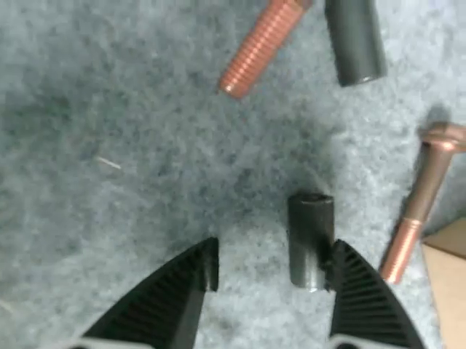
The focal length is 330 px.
measured depth of the sleeve:
5 in.
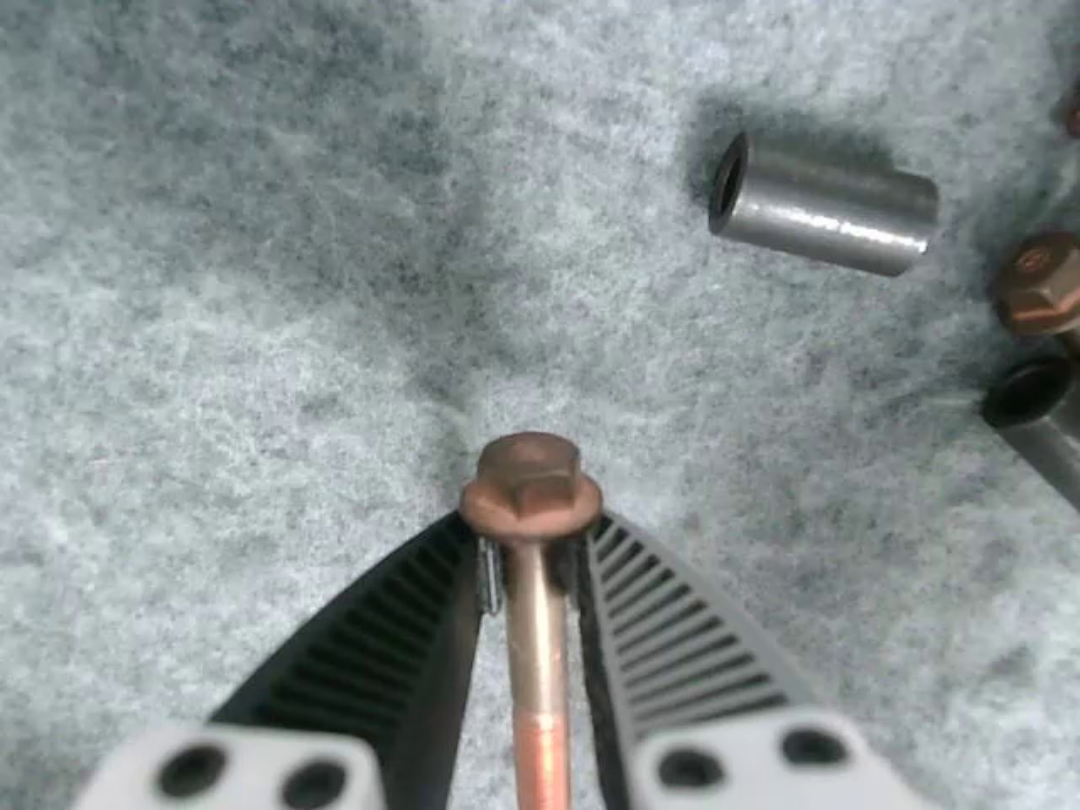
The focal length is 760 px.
measured depth of the loose grey metal cylindrical sleeve:
5 in.
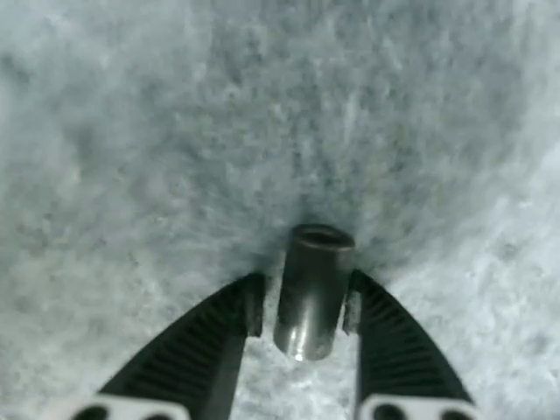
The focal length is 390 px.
measured depth of the dark sleeve:
4 in.
